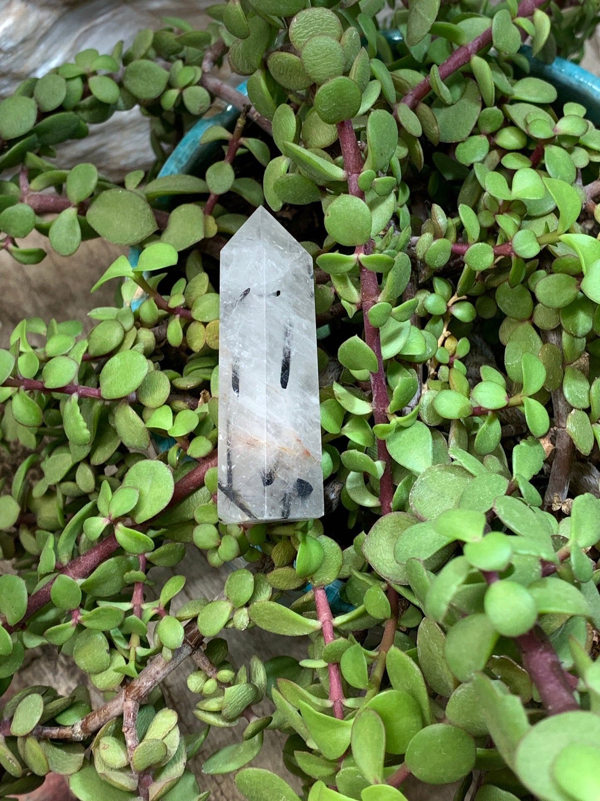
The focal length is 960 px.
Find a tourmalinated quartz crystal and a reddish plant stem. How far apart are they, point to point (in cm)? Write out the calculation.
Tourmalinated quartz crystal: pixel (268, 378), depth ~ 19.8 cm
Reddish plant stem: pixel (366, 305), depth ~ 20.7 cm
Gap in the image plane ~ 2.6 cm
Depth gap = 20.7 - 19.8 = 0.9 cm
Distance = sqrt(gap in the image plane**2 + depth gap**2) = sqrt(2.6**2 + 0.9**2) = 2.8 cm
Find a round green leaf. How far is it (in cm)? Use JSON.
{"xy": [121, 216], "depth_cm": 25.5}
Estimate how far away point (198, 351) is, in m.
0.26
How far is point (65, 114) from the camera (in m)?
0.27
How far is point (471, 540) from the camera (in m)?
0.16
